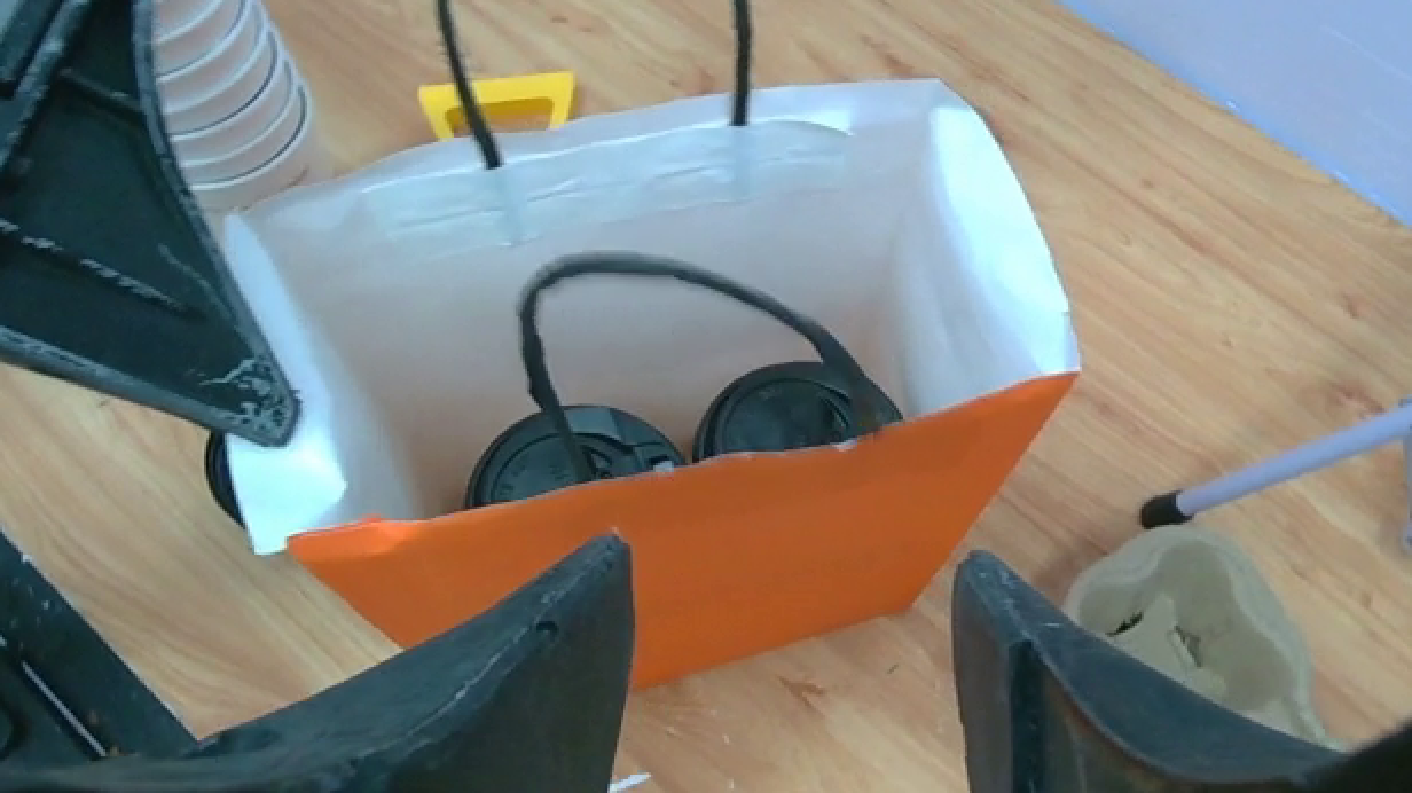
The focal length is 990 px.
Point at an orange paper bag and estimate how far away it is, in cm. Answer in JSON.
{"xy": [849, 202], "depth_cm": 34.9}
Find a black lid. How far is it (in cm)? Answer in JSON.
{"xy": [780, 411], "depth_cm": 40.6}
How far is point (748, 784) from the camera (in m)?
0.47
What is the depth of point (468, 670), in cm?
9.3
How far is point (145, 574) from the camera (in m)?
0.48
